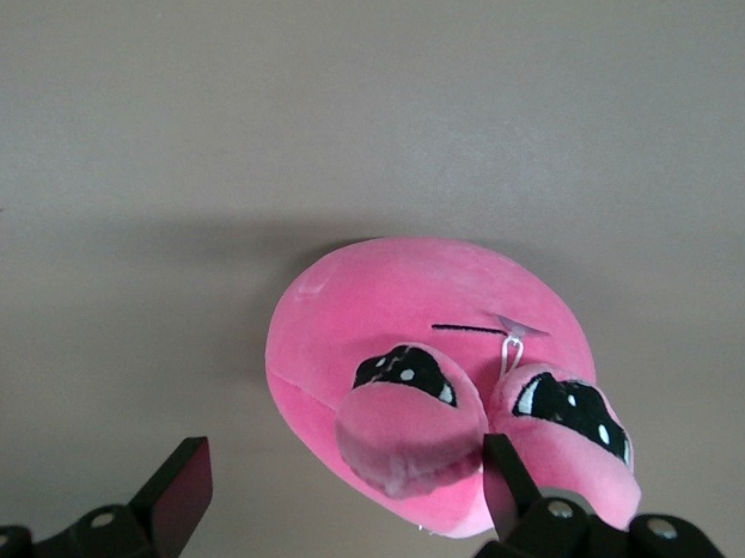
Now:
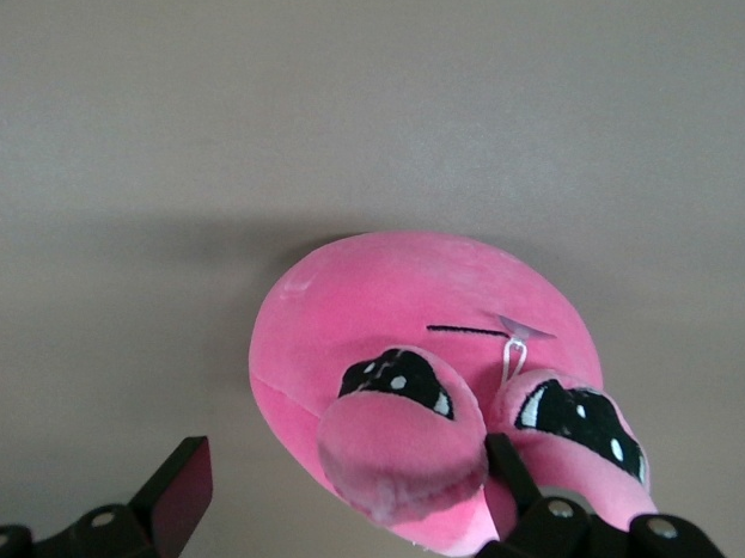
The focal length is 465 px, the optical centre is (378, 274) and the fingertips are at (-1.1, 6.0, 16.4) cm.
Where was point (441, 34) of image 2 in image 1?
[443, 50]
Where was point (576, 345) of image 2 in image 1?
[570, 342]
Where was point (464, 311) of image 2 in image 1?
[466, 311]
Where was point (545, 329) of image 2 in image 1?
[541, 327]
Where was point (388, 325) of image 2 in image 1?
[396, 324]
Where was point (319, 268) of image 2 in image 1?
[331, 272]
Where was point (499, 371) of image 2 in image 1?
[498, 365]
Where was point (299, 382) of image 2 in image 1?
[314, 377]
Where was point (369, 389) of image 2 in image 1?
[381, 380]
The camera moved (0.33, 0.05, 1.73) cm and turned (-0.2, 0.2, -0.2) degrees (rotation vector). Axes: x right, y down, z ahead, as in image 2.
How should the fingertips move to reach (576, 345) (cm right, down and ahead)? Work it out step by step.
Match in image 1: (570, 342)
Lens distortion: small
With the camera's turn undone = (570, 342) rotated by (0.2, -0.2, 0.2) degrees = (568, 341)
Disparity in x = 568 - 576 = -8 px, too small to triangulate
Depth ≈ 19.2 cm
Right of the camera = (x - centre x) * depth / focal length = (576 - 378) * 19.2 / 465 = 8.2 cm
Down from the camera = (y - centre y) * depth / focal length = (345 - 274) * 19.2 / 465 = 2.9 cm
From the fingertips = (right, down, depth) - fingertips = (8.2, 2.9, 19.2) - (-1.1, 6.0, 16.4) = (9.3, -3.1, 2.8) cm
Between the fingers? no
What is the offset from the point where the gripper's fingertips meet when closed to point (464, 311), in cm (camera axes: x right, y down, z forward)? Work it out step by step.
Match in image 1: (466, 311)
Lens distortion: small
With the camera's turn undone = (466, 311) rotated by (0.2, -0.2, 0.2) degrees = (464, 310)
Disparity in y = 310 - 311 = -1 px, too small to triangulate
Depth ≈ 18.8 cm
Right of the camera = (x - centre x) * depth / focal length = (464 - 378) * 18.8 / 465 = 3.5 cm
Down from the camera = (y - centre y) * depth / focal length = (311 - 274) * 18.8 / 465 = 1.5 cm
From the fingertips = (right, down, depth) - fingertips = (3.5, 1.5, 18.8) - (-1.1, 6.0, 16.4) = (4.6, -4.5, 2.4) cm
Between the fingers? no
